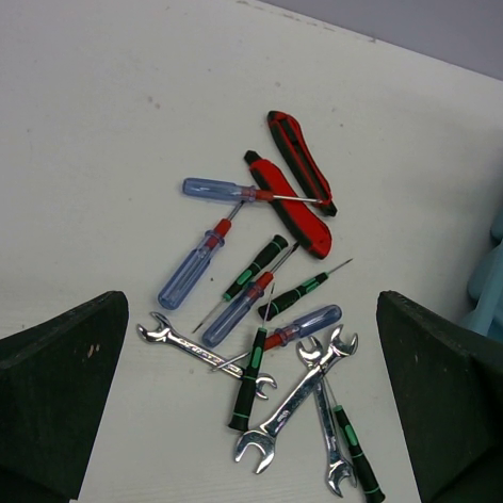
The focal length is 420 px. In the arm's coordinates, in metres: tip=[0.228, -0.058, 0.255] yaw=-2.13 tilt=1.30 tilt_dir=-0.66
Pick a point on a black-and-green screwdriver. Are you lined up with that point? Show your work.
Black-and-green screwdriver: at (289, 297)
Spot straight below the gripper: (157, 375)
Gap right in the picture ≈ 0.130 m
Gap up in the picture ≈ 0.085 m
Picture right, in the arm's axes = (cos(yaw), sin(yaw)) = (cos(-2.13), sin(-2.13)) = (-0.531, -0.848)
Picture up, in the arm's axes = (-sin(yaw), cos(yaw)) = (0.848, -0.531)
Move = gap right × picture right + gap up × picture up = 0.130 × (-0.531, -0.848) + 0.085 × (0.848, -0.531) = (0.003, -0.155) m
New position = tip + move = (0.228, -0.058) + (0.003, -0.155) = (0.231, -0.213) m
Distance to move = √(0.003² + (-0.155)²) = 0.155 m
Lined up (within 0.02 m)? 0.155 ≥ 0.02, so no
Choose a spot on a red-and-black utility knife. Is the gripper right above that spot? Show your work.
Red-and-black utility knife: at (287, 132)
Spot straight below the gripper: (157, 375)
Gap right in the picture ≈ 0.129 m
Gap up in the picture ≈ 0.300 m
Picture right, in the arm's axes = (cos(yaw), sin(yaw)) = (cos(-2.13), sin(-2.13)) = (-0.531, -0.848)
Picture up, in the arm's axes = (-sin(yaw), cos(yaw)) = (0.848, -0.531)
Move = gap right × picture right + gap up × picture up = 0.129 × (-0.531, -0.848) + 0.300 × (0.848, -0.531) = (0.186, -0.269) m
New position = tip + move = (0.228, -0.058) + (0.186, -0.269) = (0.414, -0.327) m
Distance to move = √(0.186² + (-0.269)²) = 0.327 m
Lined up (within 0.02 m)? 0.327 ≥ 0.02, so no
